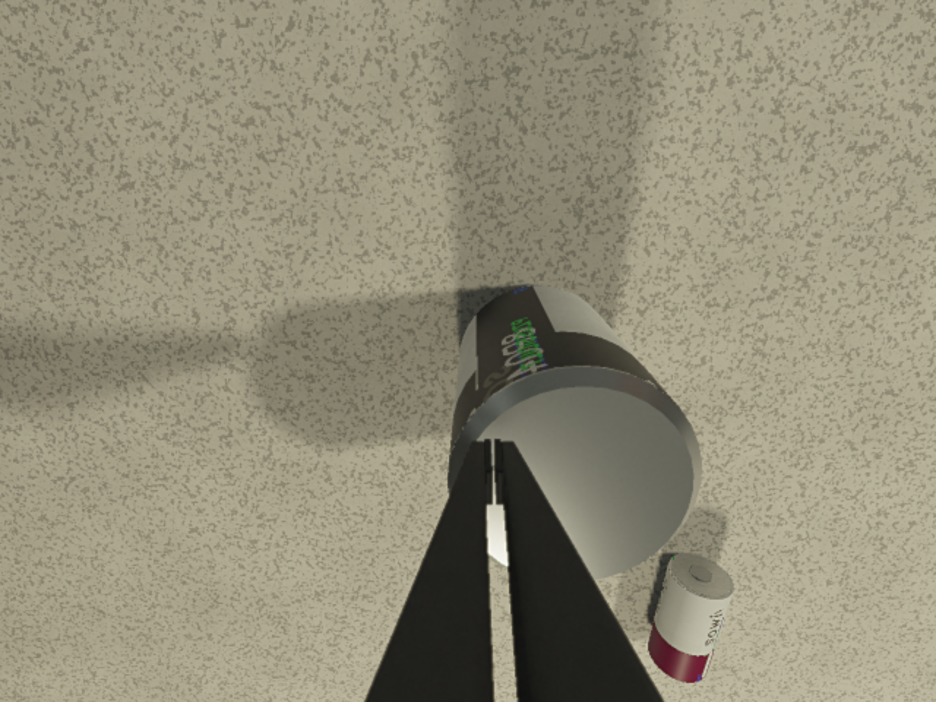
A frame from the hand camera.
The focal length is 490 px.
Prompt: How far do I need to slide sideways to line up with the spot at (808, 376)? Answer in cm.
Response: right: 16.2 centimetres

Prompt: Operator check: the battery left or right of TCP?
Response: right

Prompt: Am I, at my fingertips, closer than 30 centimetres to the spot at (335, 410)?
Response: yes

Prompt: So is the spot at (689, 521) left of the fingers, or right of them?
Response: right

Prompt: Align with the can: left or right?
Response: right

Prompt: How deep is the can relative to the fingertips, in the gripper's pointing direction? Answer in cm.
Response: roughly 1.1 centimetres

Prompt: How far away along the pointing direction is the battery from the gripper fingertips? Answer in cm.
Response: roughly 8.7 centimetres

